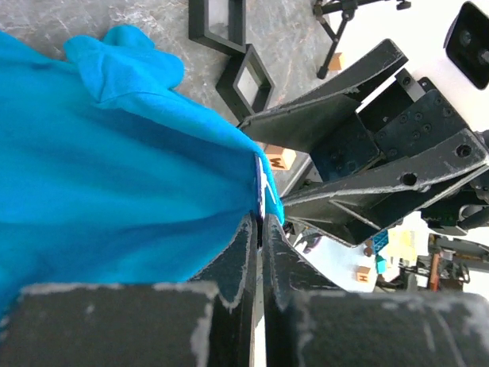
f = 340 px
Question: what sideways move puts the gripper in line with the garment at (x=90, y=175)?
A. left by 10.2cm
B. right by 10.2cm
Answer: A.

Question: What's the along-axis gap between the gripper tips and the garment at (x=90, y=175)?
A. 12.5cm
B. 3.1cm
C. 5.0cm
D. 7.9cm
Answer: C.

